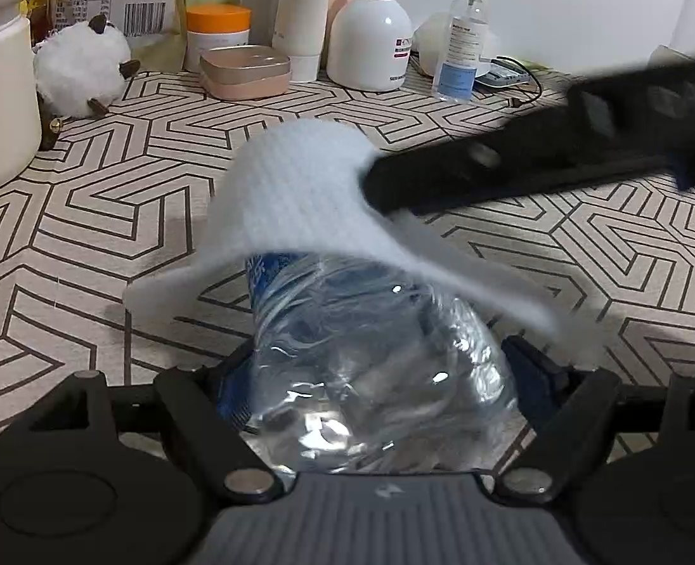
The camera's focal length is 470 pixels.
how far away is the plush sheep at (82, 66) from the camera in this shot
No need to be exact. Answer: 27 centimeters.
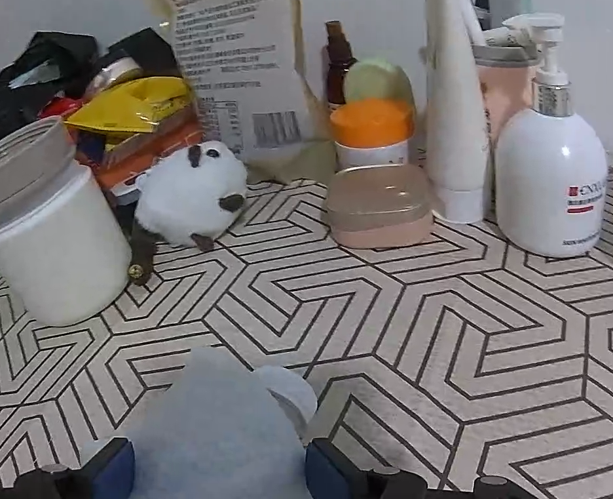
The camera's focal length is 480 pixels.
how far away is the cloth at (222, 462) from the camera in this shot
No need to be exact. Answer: 12 centimeters.
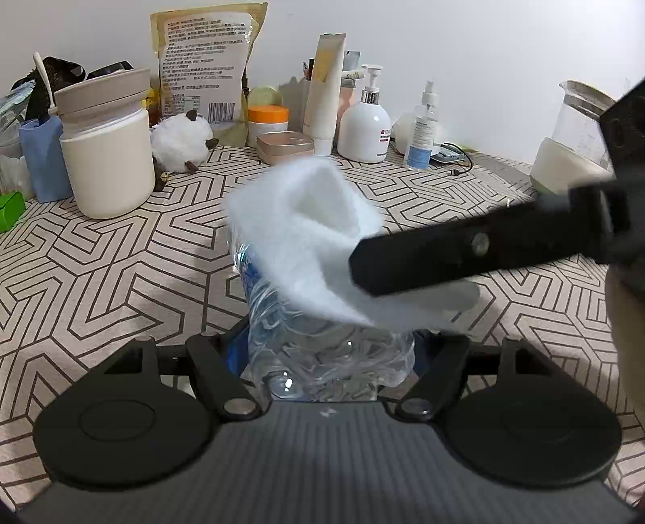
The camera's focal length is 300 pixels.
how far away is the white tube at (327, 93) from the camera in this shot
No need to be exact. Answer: 37 centimeters.
